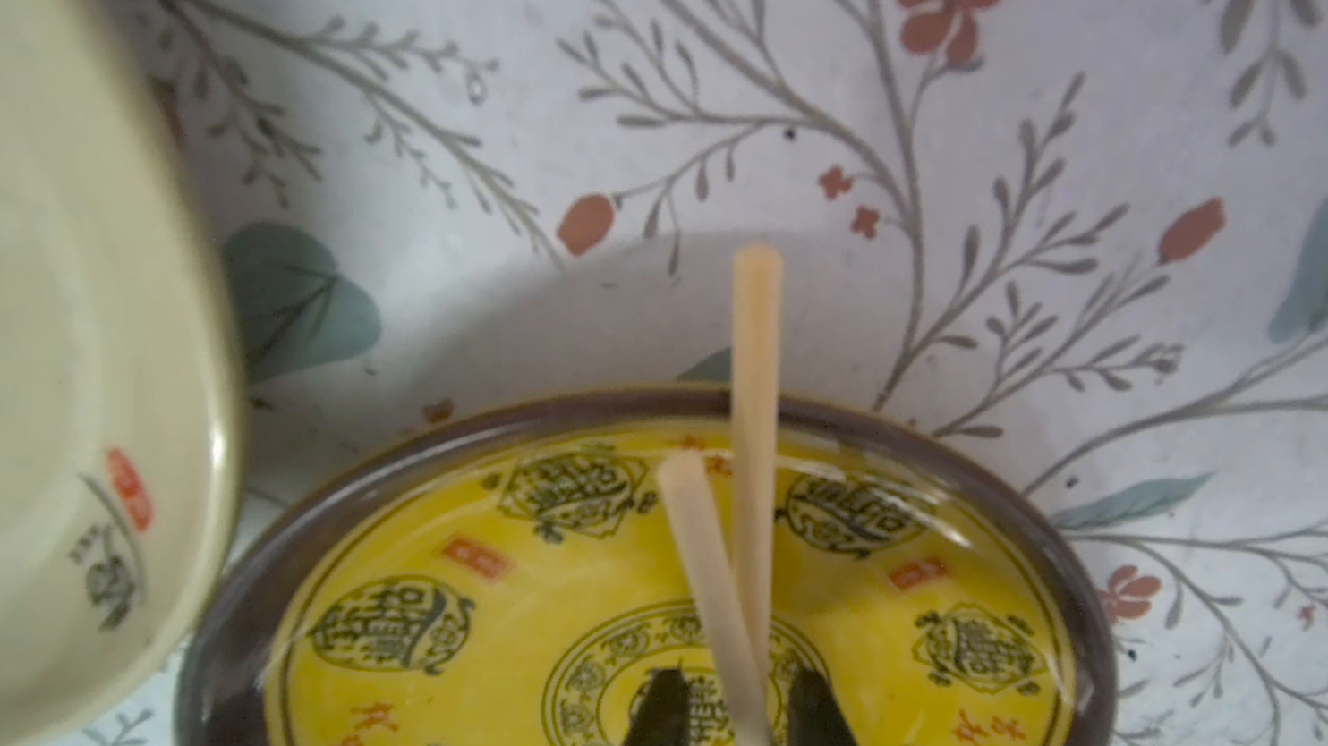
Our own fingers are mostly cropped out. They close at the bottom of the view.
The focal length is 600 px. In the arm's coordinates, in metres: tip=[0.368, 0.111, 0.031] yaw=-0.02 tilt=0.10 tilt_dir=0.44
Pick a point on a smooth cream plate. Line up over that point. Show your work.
Smooth cream plate: at (27, 309)
Going straight down, the gripper lands at: (734, 616)
Gap right in the picture ≈ -0.088 m
Gap up in the picture ≈ 0.060 m
Picture right, in the arm's axes = (cos(yaw), sin(yaw)) = (cos(-0.02), sin(-0.02)) = (1.000, -0.020)
Picture up, in the arm's axes = (-sin(yaw), cos(yaw)) = (0.020, 1.000)
Move = gap right · picture right + gap up · picture up = -0.088 · (1.000, -0.020) + 0.060 · (0.020, 1.000) = (-0.087, 0.062) m
Target = tip + move = (0.368, 0.111) + (-0.087, 0.062) = (0.281, 0.173) m
Distance to move = √((-0.087)² + 0.062²) = 0.107 m
Lined up before moving (within 0.02 m)? 0.107 ≥ 0.02, so no
